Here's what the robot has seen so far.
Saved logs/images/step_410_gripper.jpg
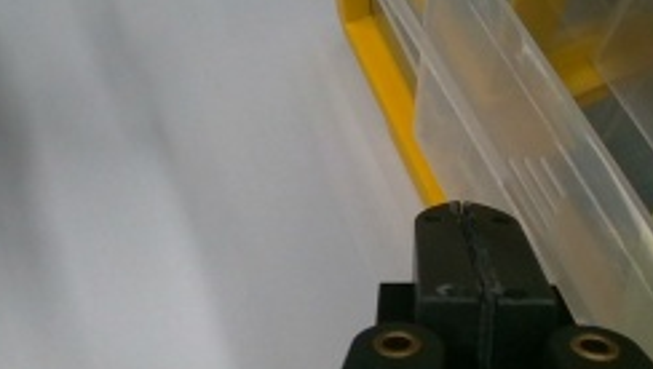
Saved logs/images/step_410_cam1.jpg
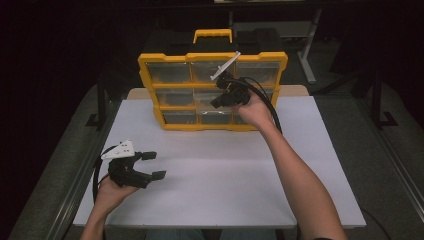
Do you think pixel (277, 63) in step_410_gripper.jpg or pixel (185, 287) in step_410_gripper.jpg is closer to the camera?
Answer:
pixel (185, 287) in step_410_gripper.jpg
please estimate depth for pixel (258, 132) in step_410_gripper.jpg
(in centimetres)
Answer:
33
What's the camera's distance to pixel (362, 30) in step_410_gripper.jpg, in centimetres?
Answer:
32
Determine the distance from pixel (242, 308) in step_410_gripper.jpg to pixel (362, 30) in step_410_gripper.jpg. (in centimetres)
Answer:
16
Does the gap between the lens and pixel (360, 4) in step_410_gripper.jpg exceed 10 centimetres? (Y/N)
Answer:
Y.
